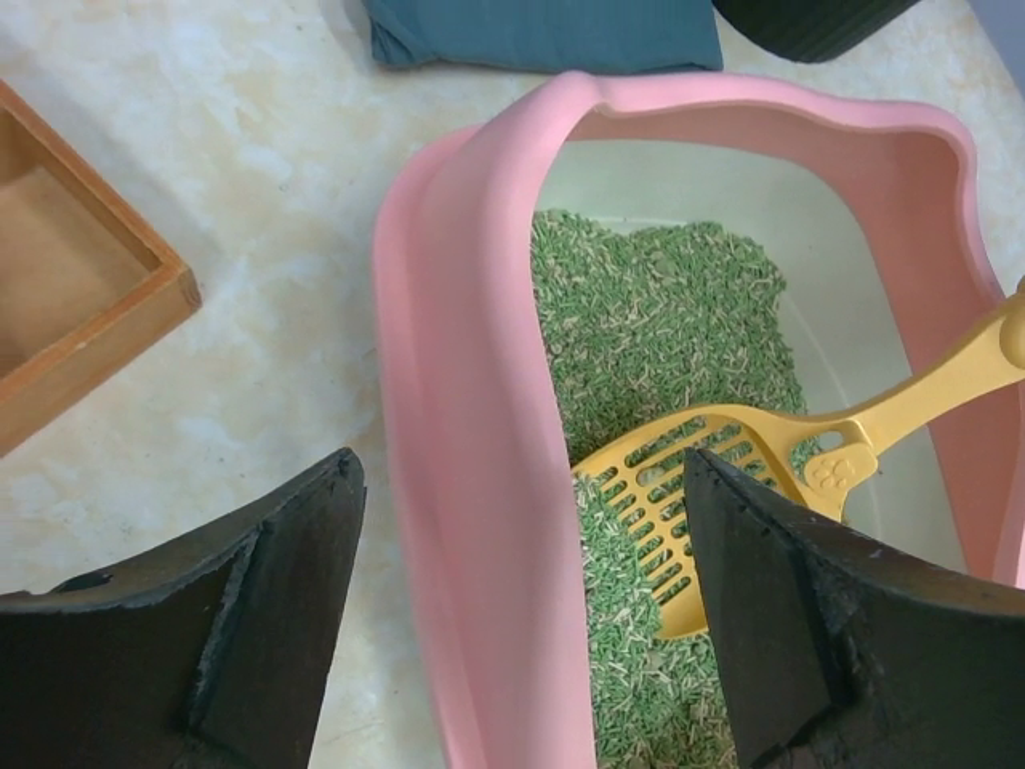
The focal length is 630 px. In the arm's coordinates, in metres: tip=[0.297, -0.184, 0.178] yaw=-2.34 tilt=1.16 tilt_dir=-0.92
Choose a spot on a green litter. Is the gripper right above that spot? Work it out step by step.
Green litter: pixel (660, 324)
Going straight down, the gripper lands at: (472, 487)
Offset right in the image: about 0.121 m
Offset up in the image: about 0.101 m
Image right, in the arm's axes = (cos(yaw), sin(yaw)) = (cos(-2.34), sin(-2.34)) = (-0.696, -0.718)
Image up, in the arm's axes = (-sin(yaw), cos(yaw)) = (0.718, -0.696)
Move = offset right * image right + offset up * image up = 0.121 * (-0.696, -0.718) + 0.101 * (0.718, -0.696) = (-0.012, -0.157) m
New position = tip + move = (0.297, -0.184) + (-0.012, -0.157) = (0.285, -0.341) m
Distance to move = sqrt((-0.012)^2 + (-0.157)^2) = 0.157 m
Lined up (within 0.02 m)? 0.157 >= 0.02, so no
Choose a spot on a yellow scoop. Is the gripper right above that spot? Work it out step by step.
Yellow scoop: pixel (638, 471)
Going straight down, the gripper lands at: (472, 487)
Offset right in the image: about 0.104 m
Offset up in the image: about 0.021 m
Image right, in the arm's axes = (cos(yaw), sin(yaw)) = (cos(-2.34), sin(-2.34)) = (-0.696, -0.718)
Image up, in the arm's axes = (-sin(yaw), cos(yaw)) = (0.718, -0.696)
Move = offset right * image right + offset up * image up = 0.104 * (-0.696, -0.718) + 0.021 * (0.718, -0.696) = (-0.057, -0.089) m
New position = tip + move = (0.297, -0.184) + (-0.057, -0.089) = (0.240, -0.273) m
Distance to move = sqrt((-0.057)^2 + (-0.089)^2) = 0.106 m
Lined up (within 0.02 m)? 0.106 >= 0.02, so no
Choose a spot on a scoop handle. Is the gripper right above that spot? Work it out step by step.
Scoop handle: pixel (984, 361)
Going straight down, the gripper lands at: (472, 487)
Offset right in the image: about 0.204 m
Offset up in the image: about 0.055 m
Image right, in the arm's axes = (cos(yaw), sin(yaw)) = (cos(-2.34), sin(-2.34)) = (-0.696, -0.718)
Image up, in the arm's axes = (-sin(yaw), cos(yaw)) = (0.718, -0.696)
Move = offset right * image right + offset up * image up = 0.204 * (-0.696, -0.718) + 0.055 * (0.718, -0.696) = (-0.102, -0.185) m
New position = tip + move = (0.297, -0.184) + (-0.102, -0.185) = (0.195, -0.369) m
Distance to move = sqrt((-0.102)^2 + (-0.185)^2) = 0.211 m
Lined up (within 0.02 m)? 0.211 >= 0.02, so no
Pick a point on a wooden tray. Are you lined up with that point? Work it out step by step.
Wooden tray: pixel (93, 287)
Going straight down, the gripper lands at: (472, 487)
Offset right in the image: about -0.146 m
Offset up in the image: about 0.089 m
Image right, in the arm's axes = (cos(yaw), sin(yaw)) = (cos(-2.34), sin(-2.34)) = (-0.696, -0.718)
Image up, in the arm's axes = (-sin(yaw), cos(yaw)) = (0.718, -0.696)
Move = offset right * image right + offset up * image up = -0.146 * (-0.696, -0.718) + 0.089 * (0.718, -0.696) = (0.166, 0.043) m
New position = tip + move = (0.297, -0.184) + (0.166, 0.043) = (0.463, -0.141) m
Distance to move = sqrt(0.166^2 + 0.043^2) = 0.171 m
Lined up (within 0.02 m)? 0.171 >= 0.02, so no
